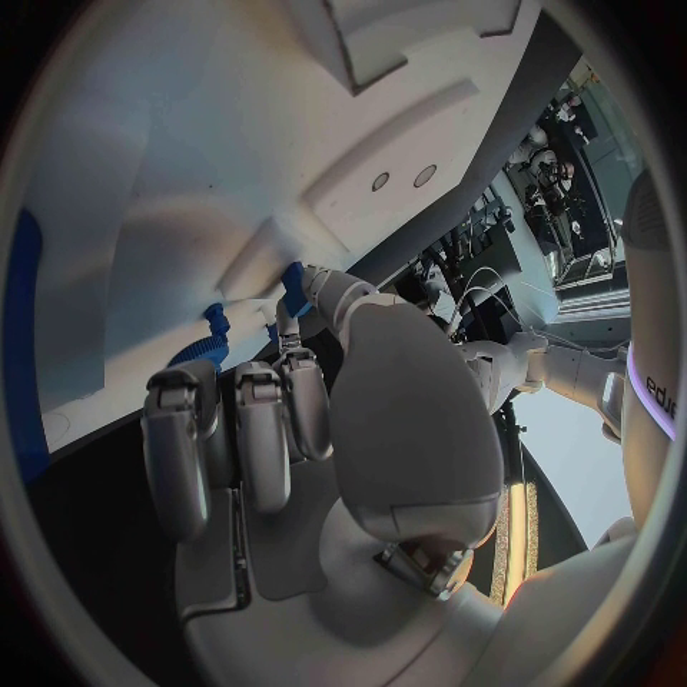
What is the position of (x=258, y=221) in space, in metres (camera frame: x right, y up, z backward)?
(-0.039, 0.048, -0.083)

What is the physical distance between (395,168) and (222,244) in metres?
0.101

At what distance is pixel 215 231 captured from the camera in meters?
0.069

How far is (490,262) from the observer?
3.409 ft

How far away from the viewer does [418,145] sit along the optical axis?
0.083 metres

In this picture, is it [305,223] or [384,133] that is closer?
[384,133]

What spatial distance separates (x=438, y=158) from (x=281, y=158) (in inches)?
4.57

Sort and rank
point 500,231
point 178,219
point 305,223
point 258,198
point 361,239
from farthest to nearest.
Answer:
point 500,231 → point 361,239 → point 305,223 → point 258,198 → point 178,219

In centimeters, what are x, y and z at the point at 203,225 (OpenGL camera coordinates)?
(-5.5, 3.9, -6.2)

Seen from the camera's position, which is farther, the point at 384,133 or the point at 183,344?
the point at 183,344

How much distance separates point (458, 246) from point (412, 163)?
2.109 ft

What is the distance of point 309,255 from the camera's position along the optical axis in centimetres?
13.6

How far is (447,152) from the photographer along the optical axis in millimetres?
103

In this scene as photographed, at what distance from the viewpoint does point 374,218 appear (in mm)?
143

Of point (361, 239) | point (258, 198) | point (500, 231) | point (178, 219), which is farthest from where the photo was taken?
point (500, 231)

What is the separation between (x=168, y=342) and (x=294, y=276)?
10.0 cm

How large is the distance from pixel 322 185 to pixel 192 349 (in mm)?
140

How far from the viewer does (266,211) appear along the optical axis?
81 mm

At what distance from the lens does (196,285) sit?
88 mm

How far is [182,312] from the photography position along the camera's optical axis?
96 mm

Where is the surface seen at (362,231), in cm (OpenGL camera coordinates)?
(2.1, 7.6, -15.3)

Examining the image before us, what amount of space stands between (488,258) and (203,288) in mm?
1531

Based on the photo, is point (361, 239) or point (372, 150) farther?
point (361, 239)
